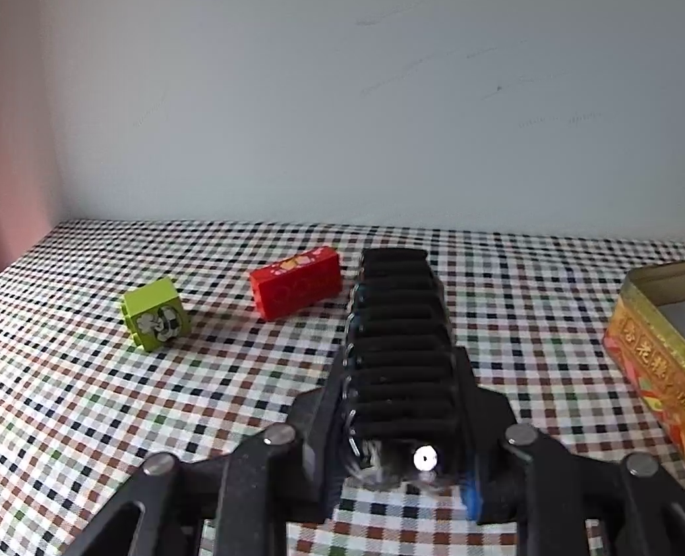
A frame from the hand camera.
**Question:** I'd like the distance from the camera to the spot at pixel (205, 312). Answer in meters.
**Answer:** I'd estimate 0.282 m.

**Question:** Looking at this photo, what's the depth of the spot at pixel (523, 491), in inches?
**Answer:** Its depth is about 2.5 in.

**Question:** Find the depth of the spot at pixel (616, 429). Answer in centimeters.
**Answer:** Depth: 16.6 cm.

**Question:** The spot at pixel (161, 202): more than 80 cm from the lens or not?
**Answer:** no

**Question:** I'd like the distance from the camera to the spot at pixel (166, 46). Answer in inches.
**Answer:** 12.6 in, roughly.

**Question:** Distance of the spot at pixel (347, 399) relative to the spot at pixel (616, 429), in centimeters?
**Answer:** Just about 16.5 cm.

